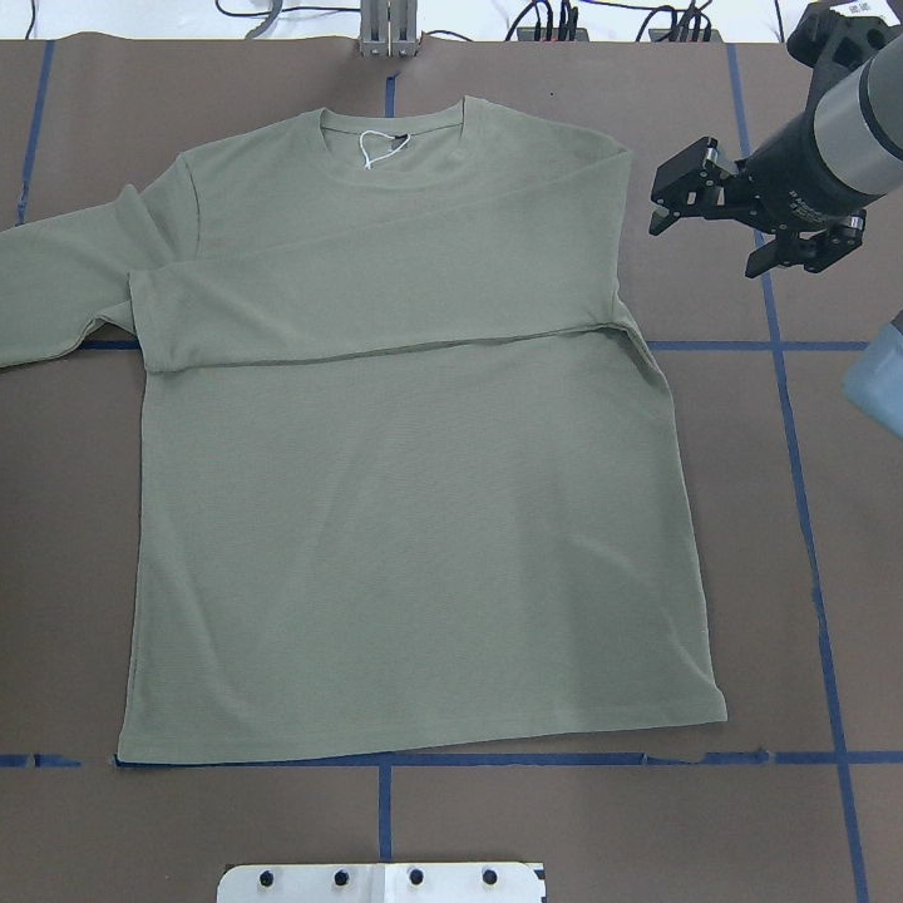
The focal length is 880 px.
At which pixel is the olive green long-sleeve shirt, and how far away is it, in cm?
(404, 480), 85.0 cm
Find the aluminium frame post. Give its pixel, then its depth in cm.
(388, 28), 99.2 cm
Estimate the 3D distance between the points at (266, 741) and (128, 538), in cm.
22.9
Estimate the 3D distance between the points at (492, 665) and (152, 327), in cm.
46.8
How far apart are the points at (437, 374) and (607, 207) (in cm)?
26.7
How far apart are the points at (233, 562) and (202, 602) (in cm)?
4.6
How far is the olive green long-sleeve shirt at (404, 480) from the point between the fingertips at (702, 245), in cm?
34.1
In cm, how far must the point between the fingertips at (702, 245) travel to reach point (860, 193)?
17.7
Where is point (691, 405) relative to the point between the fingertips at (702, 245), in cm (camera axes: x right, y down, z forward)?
4.3, 12.4, 16.2
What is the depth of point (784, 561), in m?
0.822
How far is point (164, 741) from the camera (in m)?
0.755
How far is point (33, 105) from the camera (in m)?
0.996
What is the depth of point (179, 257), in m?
0.926
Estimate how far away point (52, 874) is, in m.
0.719
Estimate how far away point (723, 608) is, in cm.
80.5
